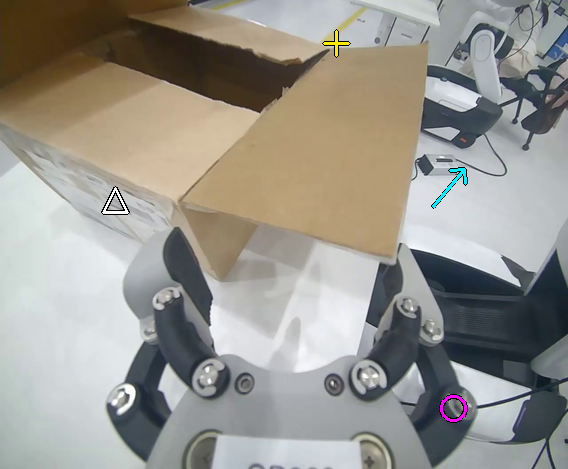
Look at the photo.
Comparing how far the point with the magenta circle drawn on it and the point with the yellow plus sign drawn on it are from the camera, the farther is the point with the yellow plus sign drawn on it.
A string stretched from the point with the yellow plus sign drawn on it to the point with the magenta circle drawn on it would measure 3283 millimetres.
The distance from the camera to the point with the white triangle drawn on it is 176 millimetres.
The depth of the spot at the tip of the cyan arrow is 1489 millimetres.
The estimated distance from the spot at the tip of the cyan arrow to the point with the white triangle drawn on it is 1987 millimetres.
